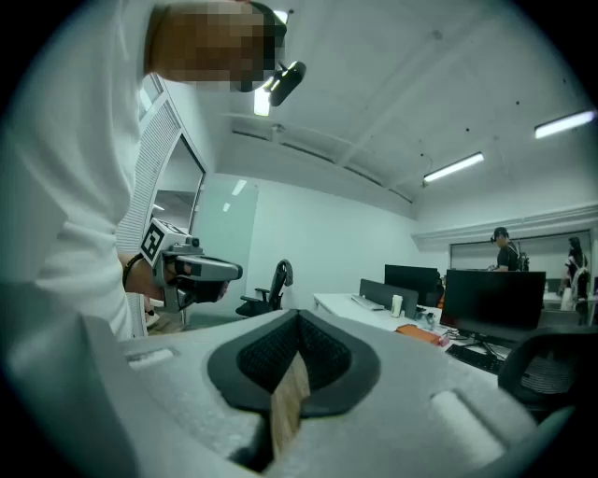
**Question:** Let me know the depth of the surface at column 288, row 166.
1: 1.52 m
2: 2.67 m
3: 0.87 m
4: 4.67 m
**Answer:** 2

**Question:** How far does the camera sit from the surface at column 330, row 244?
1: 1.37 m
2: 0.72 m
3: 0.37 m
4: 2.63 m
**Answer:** 4

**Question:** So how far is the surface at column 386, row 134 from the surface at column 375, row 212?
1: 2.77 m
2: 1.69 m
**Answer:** 2

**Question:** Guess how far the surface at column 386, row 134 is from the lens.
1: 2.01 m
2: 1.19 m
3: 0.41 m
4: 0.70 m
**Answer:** 1

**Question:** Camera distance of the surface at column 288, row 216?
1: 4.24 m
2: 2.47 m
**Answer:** 2

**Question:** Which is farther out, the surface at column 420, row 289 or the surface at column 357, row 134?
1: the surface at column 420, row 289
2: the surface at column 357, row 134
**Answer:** 2

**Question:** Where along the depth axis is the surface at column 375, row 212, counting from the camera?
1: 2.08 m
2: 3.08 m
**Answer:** 2

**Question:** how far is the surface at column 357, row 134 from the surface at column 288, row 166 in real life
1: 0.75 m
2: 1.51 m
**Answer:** 2

